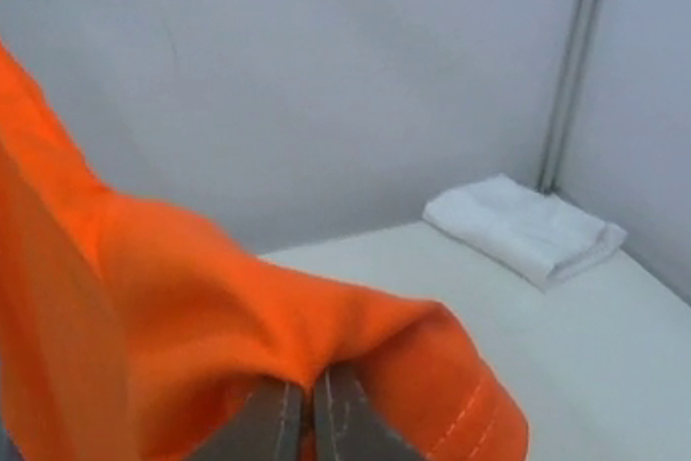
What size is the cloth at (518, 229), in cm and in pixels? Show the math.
True span ≈ 24.0 cm
Opposite edges: (443, 194), (594, 264)
Apparent span = √((594 - 443)² + (264 - 194)²) = 166 px
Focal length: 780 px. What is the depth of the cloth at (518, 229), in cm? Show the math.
Depth = focal length · true span / apparent span = 780 · 24.0 / 166 = 112.8 cm
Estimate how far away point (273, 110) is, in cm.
104.7
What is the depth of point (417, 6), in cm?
103.4
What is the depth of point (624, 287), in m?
1.06
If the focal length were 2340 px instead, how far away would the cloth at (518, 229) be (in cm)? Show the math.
Depth = focal length · true span / apparent span = 2340 · 24.0 / 166 = 338.3 cm
